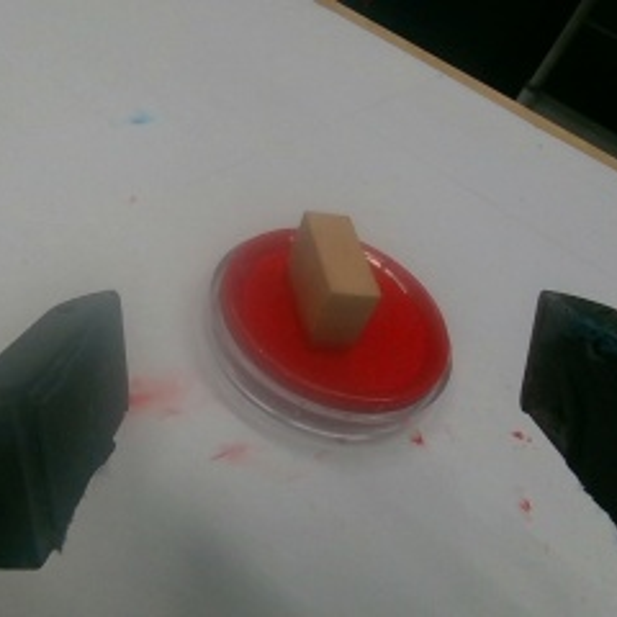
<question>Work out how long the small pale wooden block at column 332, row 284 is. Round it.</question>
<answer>~4 centimetres</answer>
